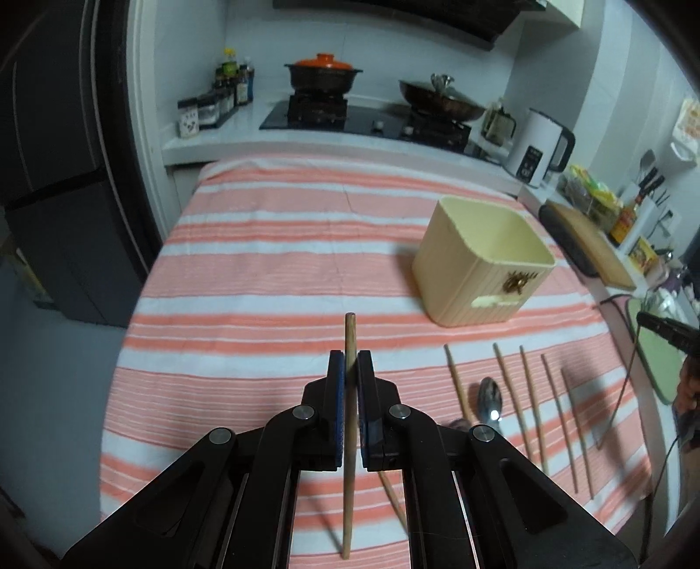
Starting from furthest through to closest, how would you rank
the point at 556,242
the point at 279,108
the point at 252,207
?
the point at 279,108 → the point at 556,242 → the point at 252,207

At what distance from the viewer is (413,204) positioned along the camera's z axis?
1.752 feet

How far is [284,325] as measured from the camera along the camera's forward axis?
314 millimetres

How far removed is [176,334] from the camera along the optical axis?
0.279 meters

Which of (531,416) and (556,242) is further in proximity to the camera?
(556,242)

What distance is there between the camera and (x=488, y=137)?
3.215 ft

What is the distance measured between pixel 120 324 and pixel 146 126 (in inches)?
39.16

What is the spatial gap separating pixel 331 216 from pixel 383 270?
0.145 m

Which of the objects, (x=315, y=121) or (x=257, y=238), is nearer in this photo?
(x=257, y=238)

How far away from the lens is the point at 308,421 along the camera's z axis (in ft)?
0.236

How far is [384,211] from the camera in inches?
19.62

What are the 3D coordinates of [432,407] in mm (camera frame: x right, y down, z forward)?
(96, 132, 274)

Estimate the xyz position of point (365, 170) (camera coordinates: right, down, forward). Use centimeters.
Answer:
(3.9, -27.1, 57.6)

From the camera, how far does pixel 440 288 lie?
1.038ft

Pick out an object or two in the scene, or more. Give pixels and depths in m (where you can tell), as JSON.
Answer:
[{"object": "cream square utensil holder", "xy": [484, 263], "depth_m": 0.254}, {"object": "striped tablecloth", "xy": [263, 280], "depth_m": 0.351}, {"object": "wooden chopstick", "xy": [349, 337]}, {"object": "orange-lidded pot", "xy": [324, 75], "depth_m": 0.606}, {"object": "dark fridge", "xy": [57, 153]}]

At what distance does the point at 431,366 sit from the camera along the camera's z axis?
30.8cm

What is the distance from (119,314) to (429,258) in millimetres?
1258

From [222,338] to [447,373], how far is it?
0.272m
